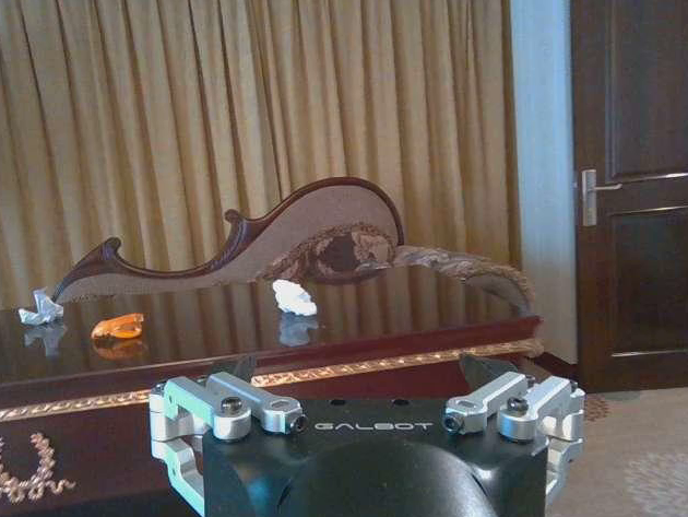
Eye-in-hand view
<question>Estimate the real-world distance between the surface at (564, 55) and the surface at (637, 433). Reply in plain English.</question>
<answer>approx 1.55 metres</answer>
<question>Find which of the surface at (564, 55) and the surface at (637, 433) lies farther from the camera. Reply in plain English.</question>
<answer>The surface at (564, 55) is further away.</answer>
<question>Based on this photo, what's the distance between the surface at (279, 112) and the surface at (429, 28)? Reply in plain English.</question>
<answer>Best guess: 1.05 metres.</answer>
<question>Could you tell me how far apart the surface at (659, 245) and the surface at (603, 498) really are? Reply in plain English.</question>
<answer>Around 1.12 metres, point to point.</answer>
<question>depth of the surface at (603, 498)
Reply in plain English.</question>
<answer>1.28 metres from the camera.</answer>
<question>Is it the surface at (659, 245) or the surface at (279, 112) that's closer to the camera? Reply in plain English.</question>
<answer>The nearer one is the surface at (659, 245).</answer>
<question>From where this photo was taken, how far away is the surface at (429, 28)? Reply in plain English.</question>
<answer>It's roughly 2.60 metres from the lens.</answer>
